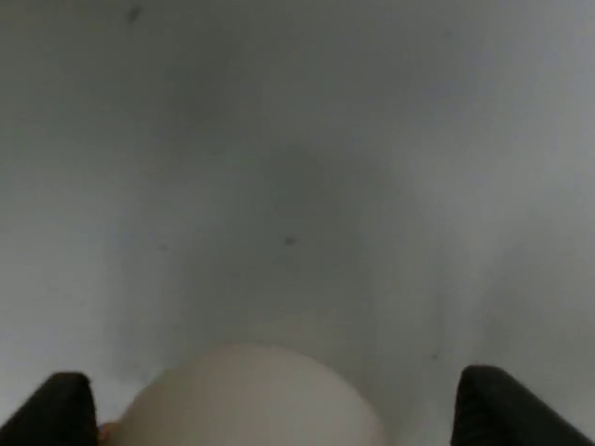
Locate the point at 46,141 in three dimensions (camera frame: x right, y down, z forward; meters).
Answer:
(-0.038, -0.012, 0.127)

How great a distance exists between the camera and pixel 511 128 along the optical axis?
0.12 m

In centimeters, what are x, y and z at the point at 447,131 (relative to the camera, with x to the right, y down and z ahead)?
(2.1, -1.3, 12.3)

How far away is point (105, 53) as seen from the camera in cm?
12.4

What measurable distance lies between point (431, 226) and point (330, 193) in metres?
0.01

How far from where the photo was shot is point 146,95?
12.5 cm

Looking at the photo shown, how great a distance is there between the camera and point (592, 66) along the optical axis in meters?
0.12

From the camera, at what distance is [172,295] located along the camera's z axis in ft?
0.42

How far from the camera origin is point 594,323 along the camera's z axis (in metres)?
0.13

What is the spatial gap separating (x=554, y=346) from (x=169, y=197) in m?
0.06

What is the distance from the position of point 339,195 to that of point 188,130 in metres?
0.02

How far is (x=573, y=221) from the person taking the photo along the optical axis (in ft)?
0.41

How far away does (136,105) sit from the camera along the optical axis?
0.12m

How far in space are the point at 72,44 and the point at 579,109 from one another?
7.2 centimetres

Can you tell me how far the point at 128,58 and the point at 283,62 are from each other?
0.89 inches

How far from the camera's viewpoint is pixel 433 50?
4.78 inches

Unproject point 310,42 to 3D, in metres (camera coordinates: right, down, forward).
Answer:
(0.002, -0.026, 0.122)
